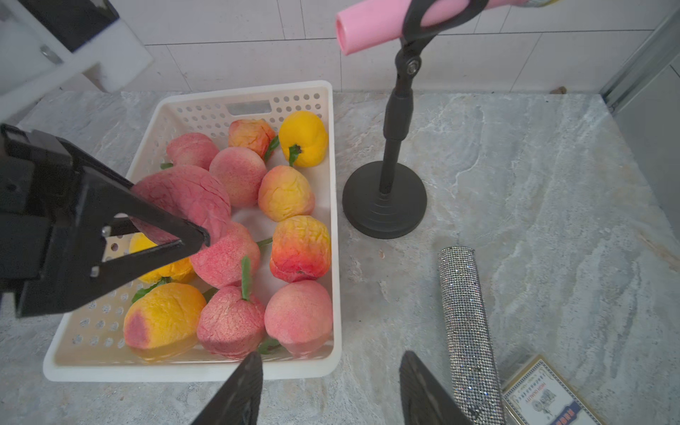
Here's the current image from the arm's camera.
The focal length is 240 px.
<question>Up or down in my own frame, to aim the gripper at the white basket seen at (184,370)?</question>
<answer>In the gripper's frame, the vertical direction toward the white basket seen at (184,370) is down.</answer>
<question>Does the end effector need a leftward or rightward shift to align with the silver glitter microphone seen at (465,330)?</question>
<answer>Confirmed: right.</answer>
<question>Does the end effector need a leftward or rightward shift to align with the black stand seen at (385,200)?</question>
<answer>Confirmed: right.</answer>
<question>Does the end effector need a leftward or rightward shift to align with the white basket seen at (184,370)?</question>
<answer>Confirmed: left.</answer>
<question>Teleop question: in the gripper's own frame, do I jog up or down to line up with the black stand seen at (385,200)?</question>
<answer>In the gripper's own frame, the vertical direction toward the black stand seen at (385,200) is down.</answer>
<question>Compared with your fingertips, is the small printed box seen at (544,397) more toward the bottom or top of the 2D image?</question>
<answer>The small printed box seen at (544,397) is nearer the bottom of the 2D image than the fingertips.</answer>
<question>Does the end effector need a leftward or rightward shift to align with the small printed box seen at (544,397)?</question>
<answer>Confirmed: right.</answer>
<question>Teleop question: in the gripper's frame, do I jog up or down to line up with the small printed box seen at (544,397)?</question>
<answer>To aim directly at the small printed box seen at (544,397), the end effector must shift, in its own frame, down.</answer>
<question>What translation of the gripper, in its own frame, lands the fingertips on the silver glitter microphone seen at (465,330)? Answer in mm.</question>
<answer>Move the gripper 128 mm right, 98 mm down and 99 mm forward.</answer>
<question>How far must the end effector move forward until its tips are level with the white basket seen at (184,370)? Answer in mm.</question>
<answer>Approx. 58 mm.</answer>
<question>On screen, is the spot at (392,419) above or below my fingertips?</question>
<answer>The spot at (392,419) appears below the fingertips in the image.</answer>
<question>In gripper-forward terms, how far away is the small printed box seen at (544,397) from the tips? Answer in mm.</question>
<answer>Around 65 mm forward.</answer>
